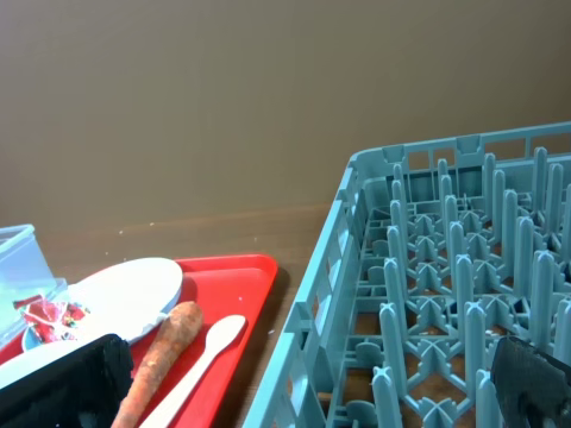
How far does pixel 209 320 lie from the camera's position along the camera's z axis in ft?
1.408

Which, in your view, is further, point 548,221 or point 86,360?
point 548,221

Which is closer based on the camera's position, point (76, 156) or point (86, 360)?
point (86, 360)

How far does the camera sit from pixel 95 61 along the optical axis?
63.1 cm

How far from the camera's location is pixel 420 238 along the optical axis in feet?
1.379

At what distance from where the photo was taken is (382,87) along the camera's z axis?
0.541m

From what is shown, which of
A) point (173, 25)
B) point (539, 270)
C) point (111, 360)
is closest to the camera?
point (111, 360)

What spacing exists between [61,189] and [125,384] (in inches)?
30.96

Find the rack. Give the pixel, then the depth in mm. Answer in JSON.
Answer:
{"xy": [504, 285], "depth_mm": 340}

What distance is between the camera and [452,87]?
518 millimetres

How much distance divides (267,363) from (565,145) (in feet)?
1.410

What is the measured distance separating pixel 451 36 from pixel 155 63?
435 millimetres

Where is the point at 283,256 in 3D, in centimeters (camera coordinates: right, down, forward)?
(-0.1, 5.6, 51.9)

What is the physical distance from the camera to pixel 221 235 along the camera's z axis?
62.5 cm

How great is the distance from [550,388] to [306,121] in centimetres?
55.0

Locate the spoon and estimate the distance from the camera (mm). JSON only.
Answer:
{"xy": [201, 362], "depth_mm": 367}

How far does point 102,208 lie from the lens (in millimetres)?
768

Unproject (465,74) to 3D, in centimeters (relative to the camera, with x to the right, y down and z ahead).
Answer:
(24.5, -19.0, 50.6)

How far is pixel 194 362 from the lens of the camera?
37.3cm

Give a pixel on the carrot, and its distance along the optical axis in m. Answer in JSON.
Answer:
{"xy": [161, 358], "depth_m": 0.355}
